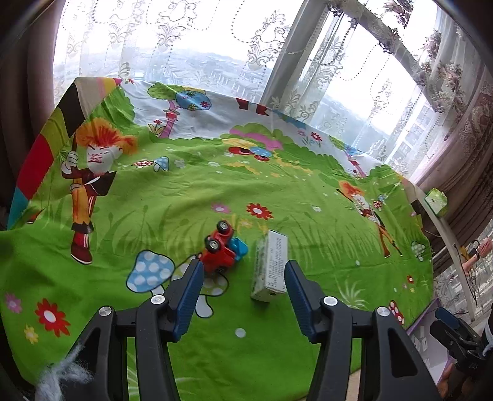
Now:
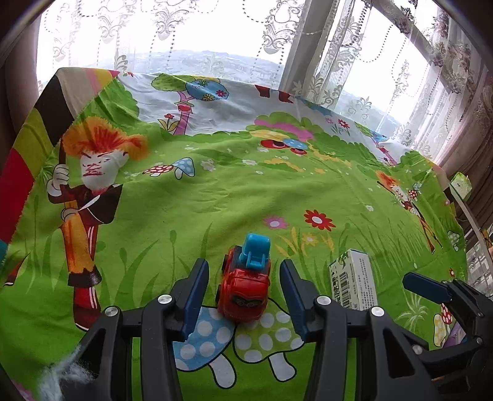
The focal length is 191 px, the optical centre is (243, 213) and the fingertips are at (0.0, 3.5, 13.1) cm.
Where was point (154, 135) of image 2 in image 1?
[143, 137]
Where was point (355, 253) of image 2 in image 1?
[274, 233]
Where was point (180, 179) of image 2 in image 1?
[156, 172]
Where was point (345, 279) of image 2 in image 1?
[263, 251]
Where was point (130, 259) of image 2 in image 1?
[114, 220]
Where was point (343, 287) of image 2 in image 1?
[261, 257]
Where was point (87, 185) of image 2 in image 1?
[90, 169]
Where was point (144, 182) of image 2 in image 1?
[131, 171]
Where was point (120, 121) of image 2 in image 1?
[119, 123]
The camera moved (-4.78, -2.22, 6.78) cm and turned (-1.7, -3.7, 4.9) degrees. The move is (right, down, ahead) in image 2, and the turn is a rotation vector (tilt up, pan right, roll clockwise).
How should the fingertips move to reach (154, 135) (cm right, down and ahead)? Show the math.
In image 1: (143, 137)
Lens distortion: too large to triangulate
Estimated depth ≈ 23.8 cm
Right of the camera ≈ -12.8 cm
Down from the camera ≈ -11.2 cm
Offset = (right, down, depth) - fingertips = (-12.8, -11.2, 23.8) - (0.0, 3.5, 13.1) = (-12.8, -14.7, 10.7) cm
Would closing now pinch that exact spot? no
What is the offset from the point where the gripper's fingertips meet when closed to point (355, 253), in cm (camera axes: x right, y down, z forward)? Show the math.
In image 1: (274, 233)
Lens distortion: too large to triangulate
Estimated depth ≈ 14.2 cm
Right of the camera ≈ 9.8 cm
Down from the camera ≈ 3.5 cm
Offset = (right, down, depth) - fingertips = (9.8, 3.5, 14.2) - (0.0, 3.5, 13.1) = (9.8, 0.0, 1.1) cm
Would closing now pinch that exact spot? no
